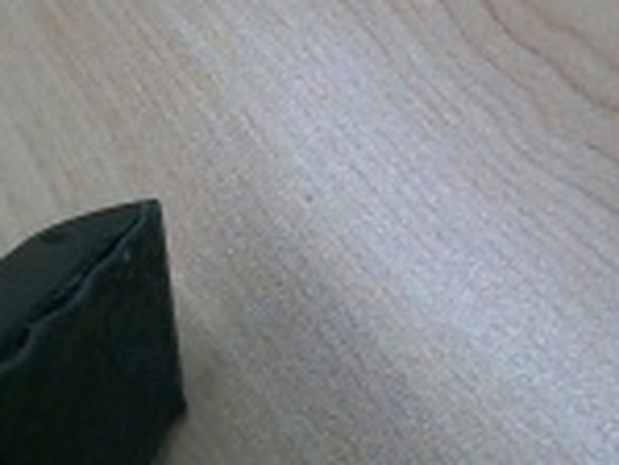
(1) Please tell me the depth of point (388, 438) as seen from the camera. (Unit: cm) Use a full sentence.
Solution: Seen from the camera, point (388, 438) lies at a depth of 9.7 centimeters.
(2) Who is nearer to the camera, point (60, 31) or point (118, 301)? Use a full sentence.
Solution: Point (60, 31) and point (118, 301) differ in depth, and the closer of them is point (118, 301).
(3) Could you estimate how far point (438, 354) is from the camera? (Unit: cm) Use a full sentence.
Solution: Measured from the camera, point (438, 354) is 9.9 centimeters away.
(4) How far is point (500, 267) from me, looking through this camera? (Unit: cm) Use a full sentence.
Solution: Point (500, 267) is at a depth of 10.2 centimeters.
(5) how far away is point (197, 396) from the camera in this shot
(Unit: cm) Use a full sentence.
Solution: Point (197, 396) lies at roughly 10.3 centimeters from the camera.
(6) What's the as-the-crow-flies distance from point (60, 31) to point (500, 267)? (Unit: cm) Use a full sentence.
Solution: As the crow flies, point (60, 31) to point (500, 267) is 6.8 centimeters.
(7) what depth is point (14, 325) at
(Unit: cm) Use a full sentence.
Solution: Point (14, 325) appears at a camera distance of 6.8 centimeters.
(8) Distance, point (438, 354) to point (118, 301)? (Unit: cm) Tell me briefly.
Solution: Straight-line distance, point (438, 354) to point (118, 301): 3.7 centimeters.
